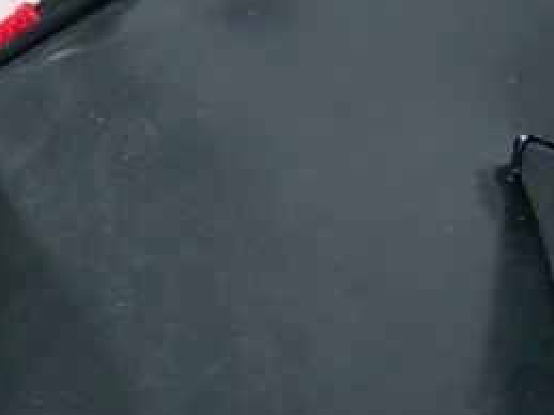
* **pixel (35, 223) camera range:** 9.9 centimetres.
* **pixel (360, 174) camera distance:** 10.8 centimetres.
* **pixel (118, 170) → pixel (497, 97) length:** 5.1 centimetres.
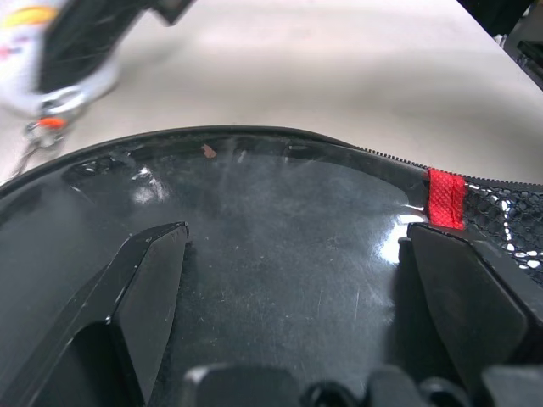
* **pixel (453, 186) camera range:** 11.5 centimetres.
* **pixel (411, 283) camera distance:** 9.7 centimetres.
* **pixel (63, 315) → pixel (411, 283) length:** 8.7 centimetres.
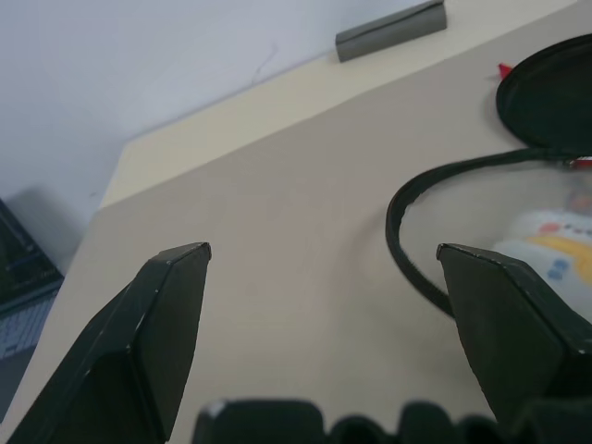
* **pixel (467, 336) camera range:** 8.8 centimetres.
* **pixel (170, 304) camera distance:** 7.2 centimetres.
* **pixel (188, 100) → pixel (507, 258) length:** 64.2 centimetres.
